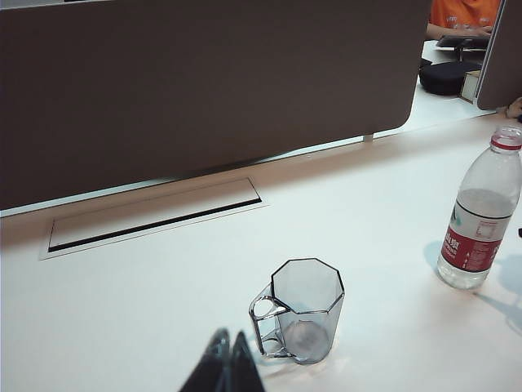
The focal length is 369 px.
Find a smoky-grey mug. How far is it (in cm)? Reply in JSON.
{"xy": [306, 313], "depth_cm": 37.0}
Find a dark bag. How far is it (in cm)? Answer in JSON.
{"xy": [444, 75], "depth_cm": 108.8}
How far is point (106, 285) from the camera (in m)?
0.550
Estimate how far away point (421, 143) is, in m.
0.868
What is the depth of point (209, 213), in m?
0.682
